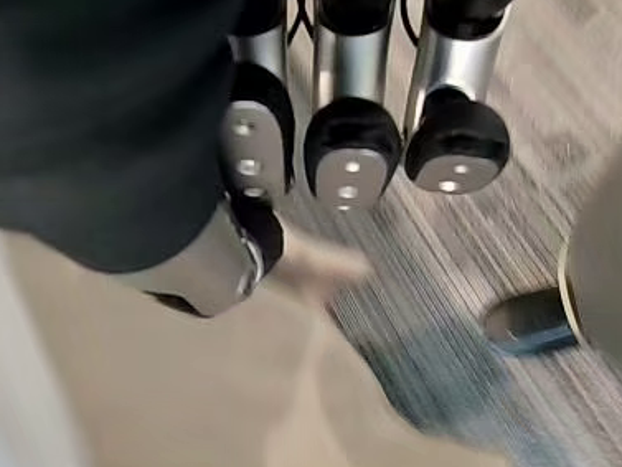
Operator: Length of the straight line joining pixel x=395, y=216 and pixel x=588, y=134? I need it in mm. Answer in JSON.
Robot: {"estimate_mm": 240}
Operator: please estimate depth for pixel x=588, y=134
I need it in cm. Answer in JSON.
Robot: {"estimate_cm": 59.4}
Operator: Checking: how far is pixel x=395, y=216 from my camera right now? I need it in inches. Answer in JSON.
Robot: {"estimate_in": 24.9}
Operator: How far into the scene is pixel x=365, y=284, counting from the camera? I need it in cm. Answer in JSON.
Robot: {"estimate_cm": 61.7}
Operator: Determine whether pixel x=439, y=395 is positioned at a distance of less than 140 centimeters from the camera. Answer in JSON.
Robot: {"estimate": true}
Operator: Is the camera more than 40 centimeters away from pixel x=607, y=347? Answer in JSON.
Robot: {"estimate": false}
